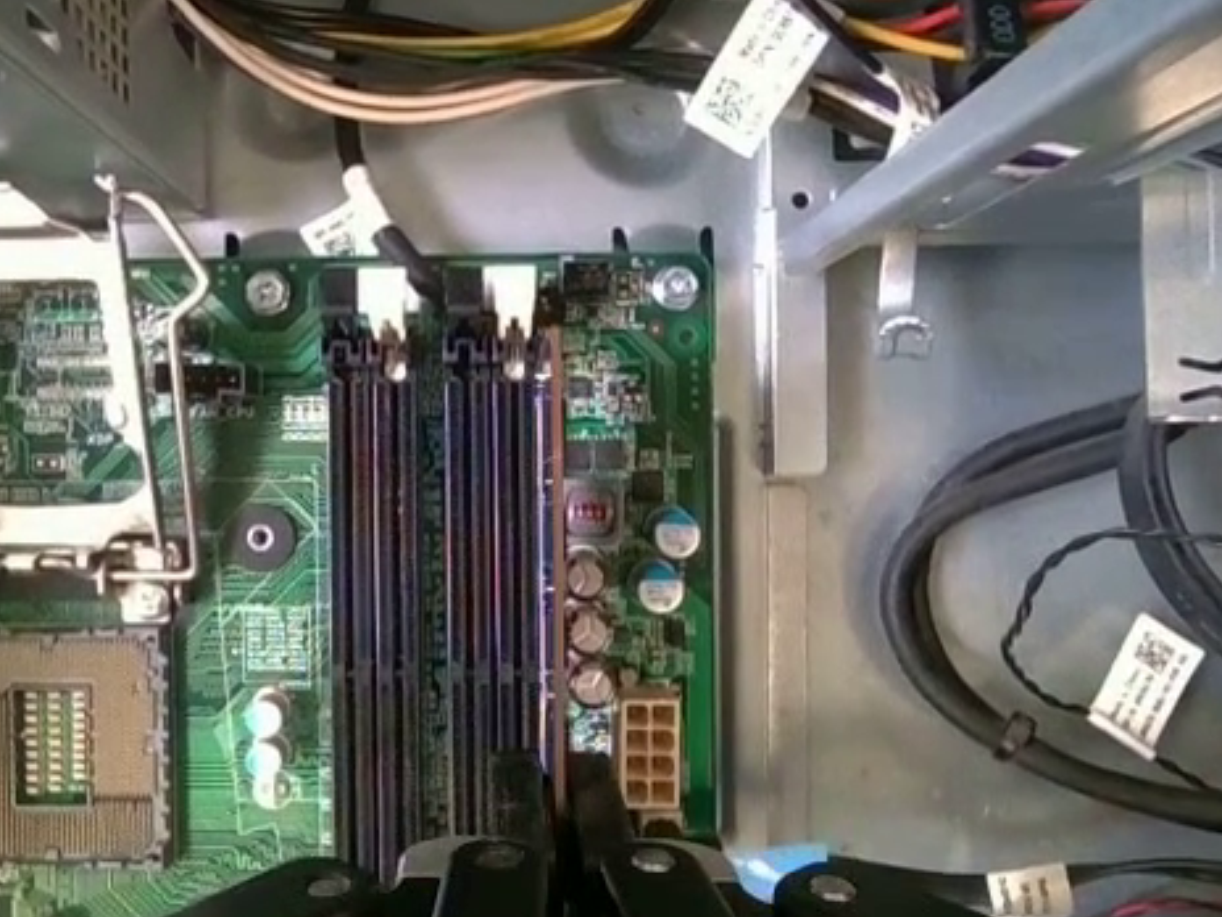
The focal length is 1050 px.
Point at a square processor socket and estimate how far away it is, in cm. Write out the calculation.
Location: (53, 720)
Opposite edges: (55, 636), (55, 860)
Apparent size = 860 − 636 = 224 px
Physical size ≈ 4.0 cm
Depth = focal length × physical size / apparent size = 1050 × 4.0 / 224 = 18.8 cm
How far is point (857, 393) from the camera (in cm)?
19.9
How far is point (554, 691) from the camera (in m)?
0.178
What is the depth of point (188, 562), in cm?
18.3
